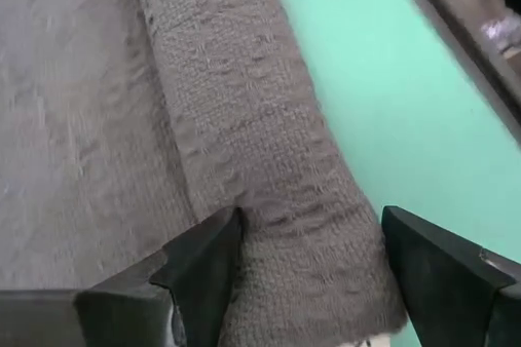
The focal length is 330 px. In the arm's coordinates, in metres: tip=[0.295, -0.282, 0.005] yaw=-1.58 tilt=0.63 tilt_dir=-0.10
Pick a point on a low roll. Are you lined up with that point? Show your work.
Low roll: pixel (266, 152)
Spot straight below the gripper: (309, 223)
Gap right in the image ≈ -0.014 m
Gap up in the image ≈ 0.021 m
Image right, in the arm's axes = (cos(yaw), sin(yaw)) = (cos(-1.58), sin(-1.58)) = (-0.009, -1.000)
Image up, in the arm's axes = (-sin(yaw), cos(yaw)) = (1.000, -0.009)
Move = gap right × image right + gap up × image up = -0.014 × (-0.009, -1.000) + 0.021 × (1.000, -0.009) = (0.021, 0.014) m
Goal = tip + move = (0.295, -0.282) + (0.021, 0.014) = (0.316, -0.268) m
Distance to move = √(0.021² + 0.014²) = 0.025 m
Lined up (within 0.02 m)? 0.025 ≥ 0.02, so no
